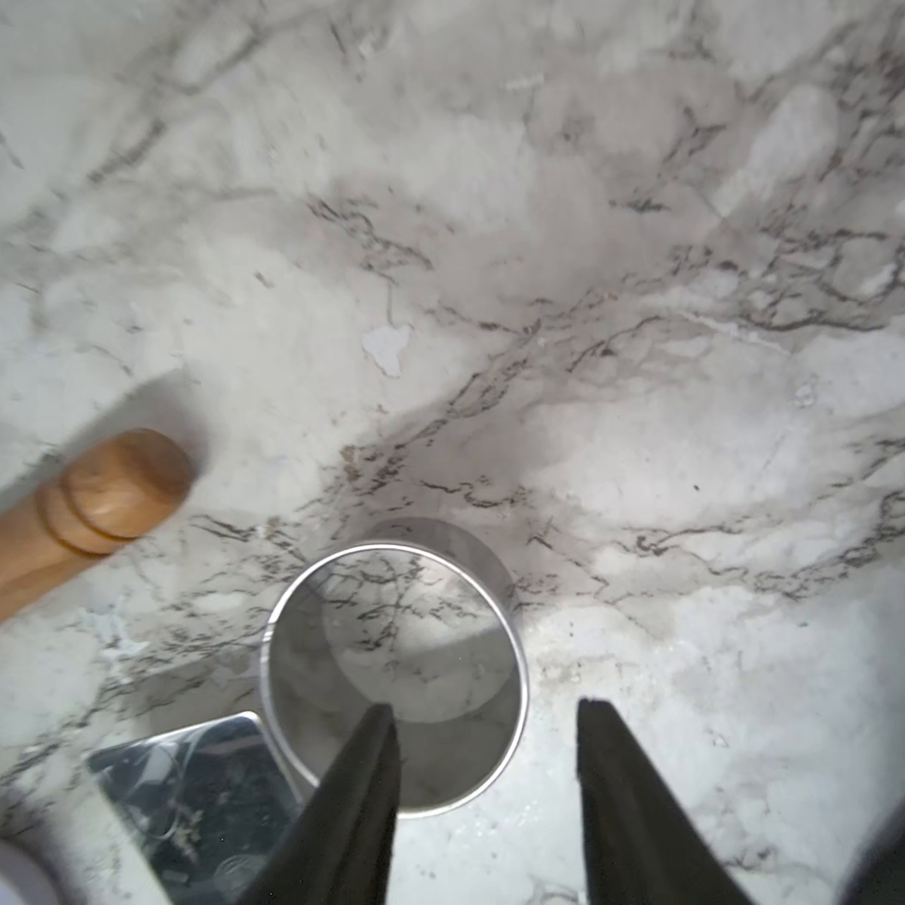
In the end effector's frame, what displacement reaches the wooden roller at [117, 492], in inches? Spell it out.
Left by four inches, up by one inch and forward by two inches.

